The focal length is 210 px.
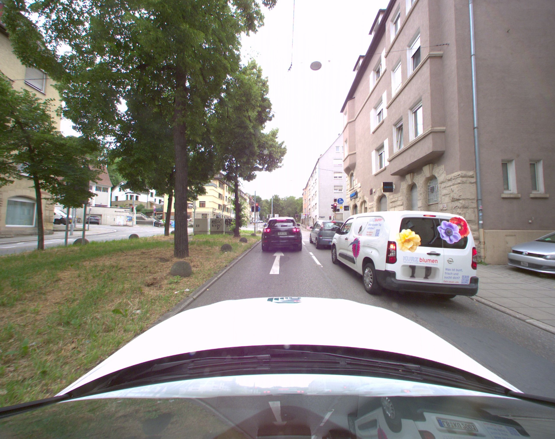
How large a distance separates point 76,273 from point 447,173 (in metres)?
12.5

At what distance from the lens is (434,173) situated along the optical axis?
30.4ft

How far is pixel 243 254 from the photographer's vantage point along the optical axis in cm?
881

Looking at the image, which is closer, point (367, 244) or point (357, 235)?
point (367, 244)

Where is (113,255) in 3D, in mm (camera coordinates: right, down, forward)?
(-5248, 1153, 6501)

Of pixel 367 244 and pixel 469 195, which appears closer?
pixel 367 244

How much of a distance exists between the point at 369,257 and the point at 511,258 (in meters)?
5.88

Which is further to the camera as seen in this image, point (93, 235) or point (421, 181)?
point (93, 235)

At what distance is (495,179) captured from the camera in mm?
7767

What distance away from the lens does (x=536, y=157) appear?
7788mm

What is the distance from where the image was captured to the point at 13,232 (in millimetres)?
13977

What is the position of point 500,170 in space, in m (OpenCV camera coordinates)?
(8.21, -1.75, 7.77)

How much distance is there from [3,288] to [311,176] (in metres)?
53.6

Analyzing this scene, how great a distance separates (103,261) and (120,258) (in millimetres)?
409

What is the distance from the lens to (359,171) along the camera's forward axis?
18.8m

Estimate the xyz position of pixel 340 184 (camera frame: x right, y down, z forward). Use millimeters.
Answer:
(11605, -6580, 40942)

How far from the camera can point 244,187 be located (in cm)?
1464

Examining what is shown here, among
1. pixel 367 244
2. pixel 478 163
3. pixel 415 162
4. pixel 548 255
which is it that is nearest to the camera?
pixel 367 244

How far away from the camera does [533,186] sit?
25.8 feet

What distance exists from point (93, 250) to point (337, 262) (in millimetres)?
8928

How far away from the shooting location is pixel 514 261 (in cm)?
653

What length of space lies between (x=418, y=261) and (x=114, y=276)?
6255 mm

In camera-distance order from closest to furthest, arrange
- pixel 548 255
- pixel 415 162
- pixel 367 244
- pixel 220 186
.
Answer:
pixel 367 244 < pixel 548 255 < pixel 415 162 < pixel 220 186
